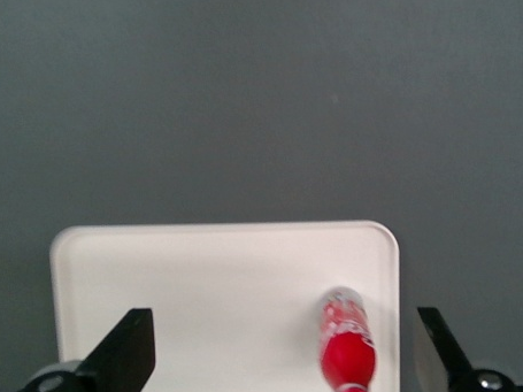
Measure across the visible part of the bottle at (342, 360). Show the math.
Actual size ~ 4.6 cm
Edge pixels: (321, 360), (375, 360)
Size in the image = 375 - 321 = 54 px
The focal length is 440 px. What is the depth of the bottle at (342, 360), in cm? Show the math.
Depth = focal length * actual size / size in the image = 440 * 4.6 / 54 = 37.5 cm
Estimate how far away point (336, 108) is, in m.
0.490
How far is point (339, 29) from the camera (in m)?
0.484
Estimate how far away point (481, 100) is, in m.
0.491
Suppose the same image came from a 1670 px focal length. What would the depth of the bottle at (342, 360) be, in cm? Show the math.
Depth = focal length * actual size / size in the image = 1670 * 4.6 / 54 = 142.3 cm
